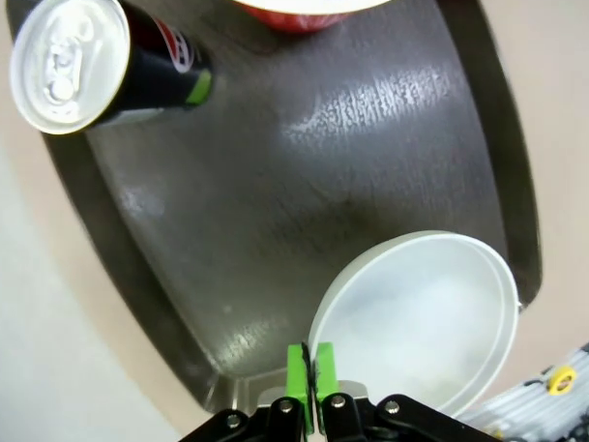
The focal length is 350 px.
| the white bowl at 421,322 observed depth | 175 mm |
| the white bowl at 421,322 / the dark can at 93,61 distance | 187 mm |
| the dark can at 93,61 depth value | 87 mm |
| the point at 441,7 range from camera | 195 mm |
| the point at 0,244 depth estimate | 217 mm |
